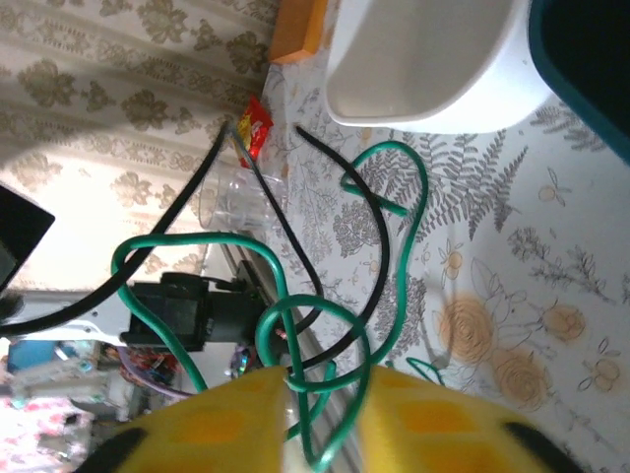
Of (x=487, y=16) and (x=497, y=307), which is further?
(x=487, y=16)

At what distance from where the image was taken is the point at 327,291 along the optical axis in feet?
1.207

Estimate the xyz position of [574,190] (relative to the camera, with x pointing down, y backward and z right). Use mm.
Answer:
(-22, -188, 127)

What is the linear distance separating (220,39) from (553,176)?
0.587 meters

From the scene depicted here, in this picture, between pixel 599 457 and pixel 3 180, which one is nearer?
pixel 599 457

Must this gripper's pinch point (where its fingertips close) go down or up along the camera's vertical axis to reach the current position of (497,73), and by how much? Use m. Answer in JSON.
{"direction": "up", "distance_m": 0.106}

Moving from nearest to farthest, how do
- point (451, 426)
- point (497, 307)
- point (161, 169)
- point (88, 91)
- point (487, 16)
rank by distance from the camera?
point (451, 426)
point (497, 307)
point (487, 16)
point (88, 91)
point (161, 169)

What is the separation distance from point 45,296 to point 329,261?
0.298 metres

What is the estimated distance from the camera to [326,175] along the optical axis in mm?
399

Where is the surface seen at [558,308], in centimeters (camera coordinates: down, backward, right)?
(3.6, -18.7, 11.8)

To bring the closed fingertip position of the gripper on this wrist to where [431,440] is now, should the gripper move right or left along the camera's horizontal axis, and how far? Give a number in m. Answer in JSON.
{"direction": "right", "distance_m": 0.017}

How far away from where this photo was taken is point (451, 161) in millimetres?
258

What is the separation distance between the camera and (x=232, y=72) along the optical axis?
65.3 cm

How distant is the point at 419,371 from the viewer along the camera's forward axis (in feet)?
0.835

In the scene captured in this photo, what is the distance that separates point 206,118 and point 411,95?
0.469 meters

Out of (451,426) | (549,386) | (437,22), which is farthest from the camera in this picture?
(437,22)

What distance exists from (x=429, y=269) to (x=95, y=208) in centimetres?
61.1

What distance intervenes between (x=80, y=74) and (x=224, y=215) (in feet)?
1.146

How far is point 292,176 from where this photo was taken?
1.536ft

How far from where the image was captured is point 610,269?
17.0 cm

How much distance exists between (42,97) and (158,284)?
377mm

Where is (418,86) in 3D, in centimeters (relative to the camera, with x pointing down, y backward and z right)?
(-11.4, -29.1, 7.7)

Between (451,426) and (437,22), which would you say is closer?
(451,426)

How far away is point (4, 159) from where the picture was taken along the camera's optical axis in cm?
57.5

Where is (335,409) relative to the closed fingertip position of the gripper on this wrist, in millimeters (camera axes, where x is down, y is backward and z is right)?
(115, -240, 14)

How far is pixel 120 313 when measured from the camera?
392 mm

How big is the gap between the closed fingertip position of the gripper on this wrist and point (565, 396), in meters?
0.149
